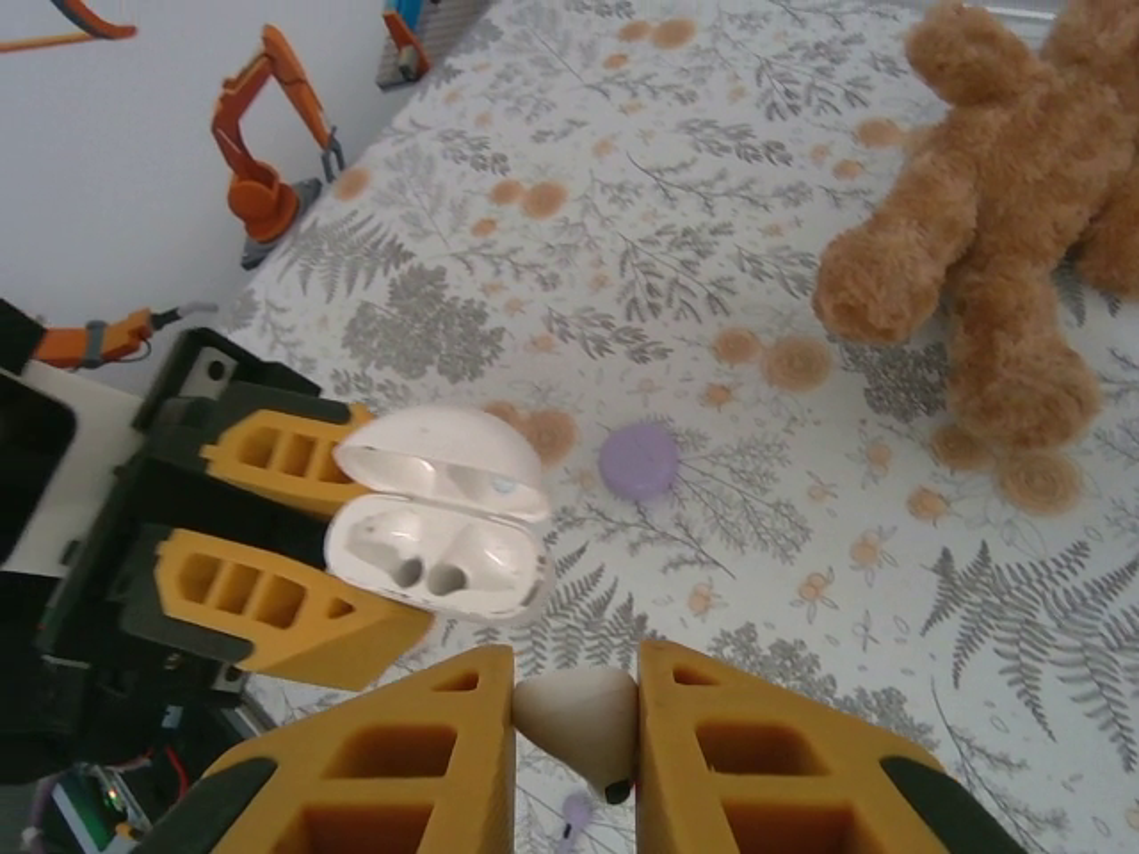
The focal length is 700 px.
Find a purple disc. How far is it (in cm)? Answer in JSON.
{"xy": [638, 459], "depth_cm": 43.3}
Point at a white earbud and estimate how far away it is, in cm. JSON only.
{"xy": [584, 710], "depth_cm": 8.4}
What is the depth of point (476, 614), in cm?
14.2
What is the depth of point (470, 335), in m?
0.546
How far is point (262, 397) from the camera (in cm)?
18.0
